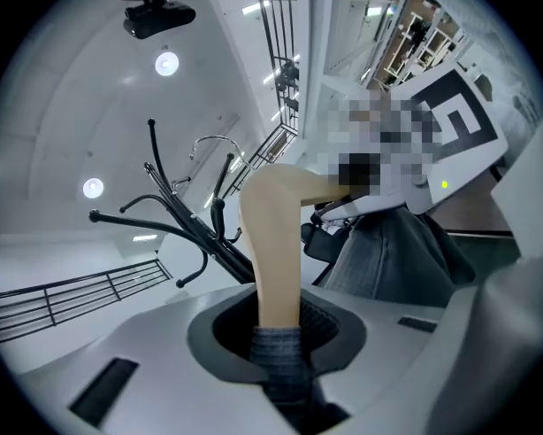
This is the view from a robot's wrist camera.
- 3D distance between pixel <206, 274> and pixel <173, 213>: 2.941 metres
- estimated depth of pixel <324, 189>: 0.132 metres
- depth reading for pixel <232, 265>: 0.261 metres
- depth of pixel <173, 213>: 0.300 metres
